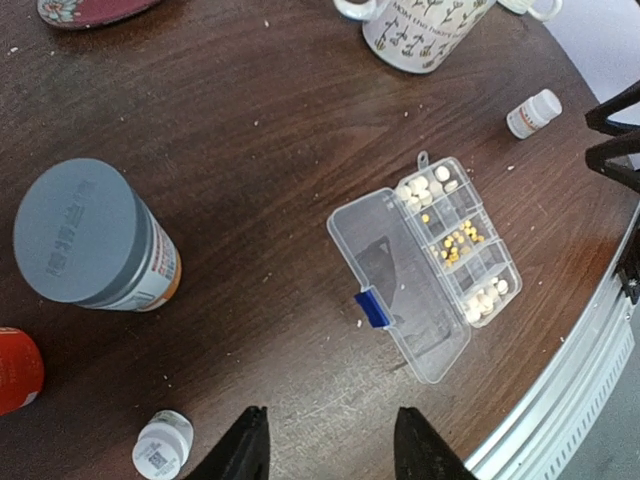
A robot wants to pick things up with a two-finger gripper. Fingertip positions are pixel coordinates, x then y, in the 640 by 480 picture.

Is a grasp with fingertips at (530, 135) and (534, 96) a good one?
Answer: Yes

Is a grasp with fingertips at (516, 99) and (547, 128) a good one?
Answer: Yes

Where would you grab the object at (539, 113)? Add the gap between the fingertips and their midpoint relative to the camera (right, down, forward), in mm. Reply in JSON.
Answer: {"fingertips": [[518, 94], [546, 135]], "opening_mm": 52, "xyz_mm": [216, -142, 292]}

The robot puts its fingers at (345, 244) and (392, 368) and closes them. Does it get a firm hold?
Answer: Yes

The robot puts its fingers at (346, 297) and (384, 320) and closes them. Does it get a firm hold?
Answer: No

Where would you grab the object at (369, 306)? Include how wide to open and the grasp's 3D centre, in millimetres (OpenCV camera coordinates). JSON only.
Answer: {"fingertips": [[348, 244], [381, 373]], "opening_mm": 90, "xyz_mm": [24, 40, 219]}

